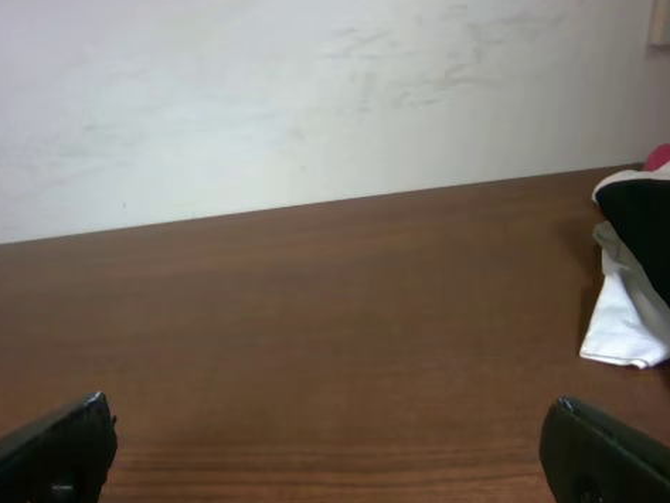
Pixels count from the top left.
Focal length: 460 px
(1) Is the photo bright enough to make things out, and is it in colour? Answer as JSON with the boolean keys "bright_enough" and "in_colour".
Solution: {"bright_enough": true, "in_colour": true}
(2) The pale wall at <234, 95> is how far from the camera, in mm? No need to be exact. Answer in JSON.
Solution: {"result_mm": 568}
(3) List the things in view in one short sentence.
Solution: There is a wooden surface, a wall behind it, some bunched fabric at the right edge, and two dark gripper fingers in the lower corners.
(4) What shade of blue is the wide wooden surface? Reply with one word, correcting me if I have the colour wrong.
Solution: Brown
